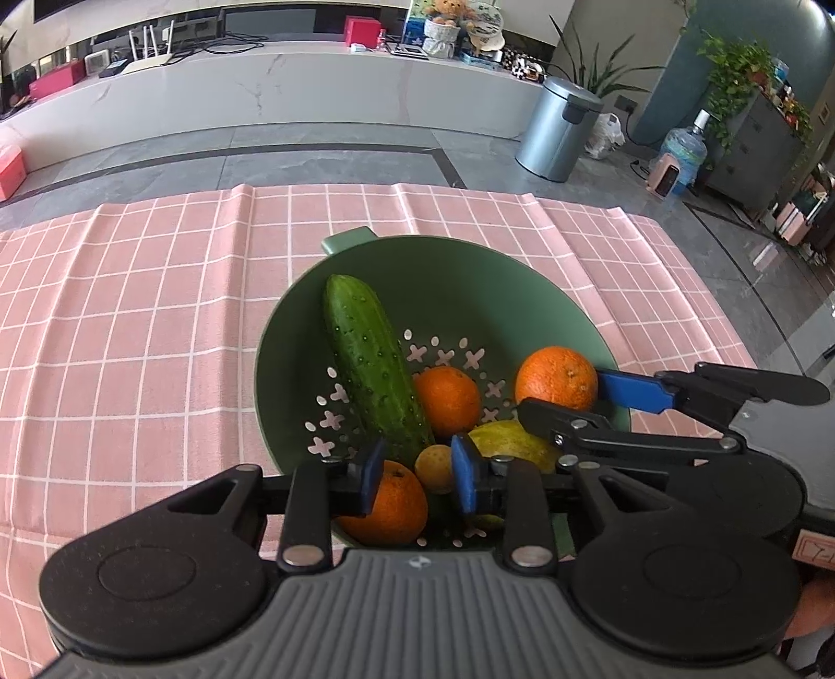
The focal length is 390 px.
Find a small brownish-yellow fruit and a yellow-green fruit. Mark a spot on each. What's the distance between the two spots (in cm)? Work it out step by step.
Small brownish-yellow fruit: at (434, 468), depth ≈ 17.4 cm
Yellow-green fruit: at (508, 441), depth ≈ 18.4 cm
Difference across the image ≈ 3.8 cm
Depth difference = 18.4 - 17.4 = 1.0 cm
Straight-line distance = sqrt(difference across the image^2 + depth difference^2) = sqrt(3.8^2 + 1.0^2) = 3.9 cm
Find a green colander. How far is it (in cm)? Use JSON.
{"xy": [469, 281], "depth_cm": 25.3}
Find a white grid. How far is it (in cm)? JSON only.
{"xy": [157, 324], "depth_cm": 24.7}
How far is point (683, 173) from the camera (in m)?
1.689
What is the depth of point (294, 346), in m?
0.195
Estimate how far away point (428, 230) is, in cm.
36.6
